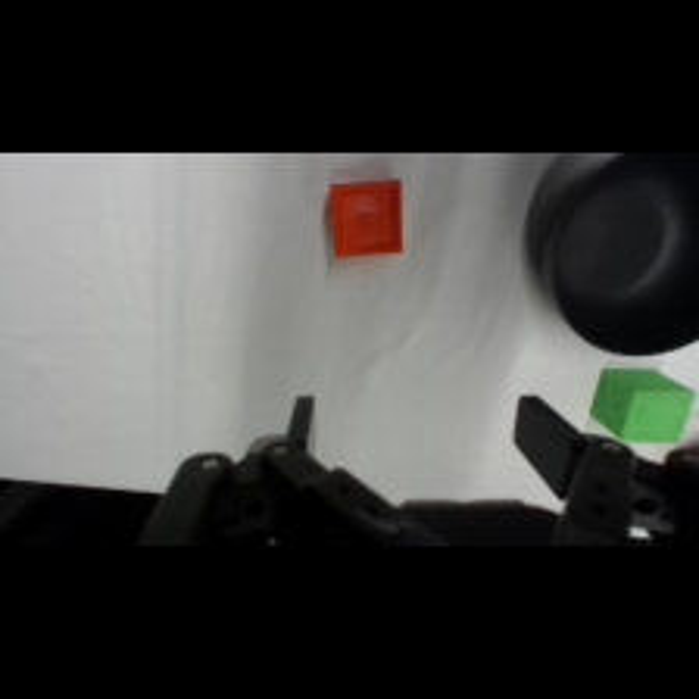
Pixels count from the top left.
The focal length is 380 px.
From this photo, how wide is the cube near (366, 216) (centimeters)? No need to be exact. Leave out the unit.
5
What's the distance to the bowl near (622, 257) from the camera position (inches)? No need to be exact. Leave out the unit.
14
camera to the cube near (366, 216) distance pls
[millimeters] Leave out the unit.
299
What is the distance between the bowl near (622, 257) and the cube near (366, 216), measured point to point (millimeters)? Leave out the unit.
250
